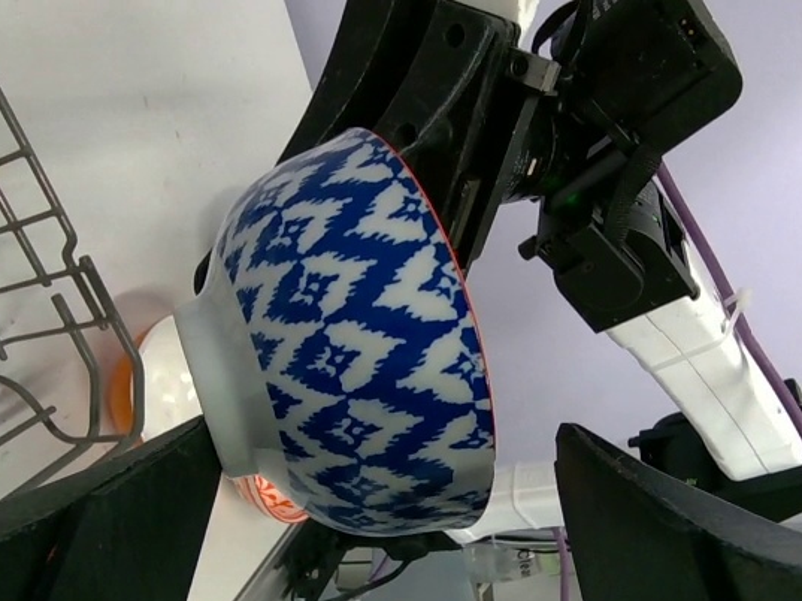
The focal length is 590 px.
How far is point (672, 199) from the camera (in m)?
0.338
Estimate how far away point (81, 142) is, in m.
0.412
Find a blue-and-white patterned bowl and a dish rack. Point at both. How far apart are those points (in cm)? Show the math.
Blue-and-white patterned bowl: at (356, 402), depth ≈ 11.7 cm
Dish rack: at (27, 314), depth ≈ 36.4 cm
Offset across the image ≈ 23.4 cm
Depth offset = 36.4 - 11.7 = 24.7 cm
Straight-line distance = √(offset across the image² + depth offset²) = √(23.4² + 24.7²) = 34.0 cm
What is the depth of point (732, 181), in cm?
64.3
